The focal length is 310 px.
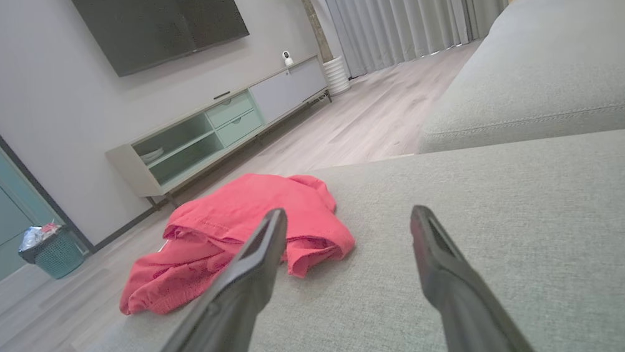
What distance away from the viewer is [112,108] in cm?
220.5

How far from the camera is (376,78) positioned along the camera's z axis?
3.497 metres

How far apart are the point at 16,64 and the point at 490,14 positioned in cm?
377.0

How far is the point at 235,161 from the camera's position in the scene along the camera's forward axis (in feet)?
8.688

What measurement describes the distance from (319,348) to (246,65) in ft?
10.137

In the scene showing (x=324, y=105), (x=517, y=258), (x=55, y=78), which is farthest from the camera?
(x=324, y=105)

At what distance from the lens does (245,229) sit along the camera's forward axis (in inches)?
13.27

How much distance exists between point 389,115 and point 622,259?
6.290 feet

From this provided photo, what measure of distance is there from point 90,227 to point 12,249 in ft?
1.699

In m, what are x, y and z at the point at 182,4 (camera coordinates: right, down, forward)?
(-0.984, -1.304, 2.501)

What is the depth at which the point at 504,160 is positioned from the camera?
0.317 m

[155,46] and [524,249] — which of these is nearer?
[524,249]

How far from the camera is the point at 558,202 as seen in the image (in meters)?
0.219

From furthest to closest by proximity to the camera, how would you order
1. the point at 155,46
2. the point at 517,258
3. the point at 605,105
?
the point at 155,46 → the point at 605,105 → the point at 517,258

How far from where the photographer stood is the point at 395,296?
21.7 cm

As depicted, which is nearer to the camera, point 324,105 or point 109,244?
point 109,244

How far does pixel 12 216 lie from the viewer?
204.3 centimetres

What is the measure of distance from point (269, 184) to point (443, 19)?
3590mm

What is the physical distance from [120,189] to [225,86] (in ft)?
3.959

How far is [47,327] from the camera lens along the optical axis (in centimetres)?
138.1

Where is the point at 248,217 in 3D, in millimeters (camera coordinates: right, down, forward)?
(-71, 47, 353)

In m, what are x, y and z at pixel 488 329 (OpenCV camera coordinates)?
(0.036, 0.032, 0.058)

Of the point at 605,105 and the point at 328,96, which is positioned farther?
the point at 328,96
